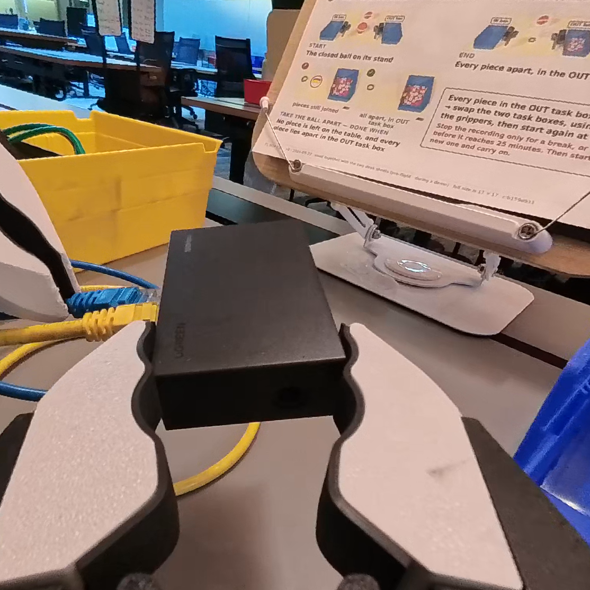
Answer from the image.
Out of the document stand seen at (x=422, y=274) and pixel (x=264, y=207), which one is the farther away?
pixel (x=264, y=207)

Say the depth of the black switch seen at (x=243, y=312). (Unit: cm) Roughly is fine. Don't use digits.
thirteen centimetres

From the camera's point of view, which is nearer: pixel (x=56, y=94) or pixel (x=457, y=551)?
pixel (x=457, y=551)

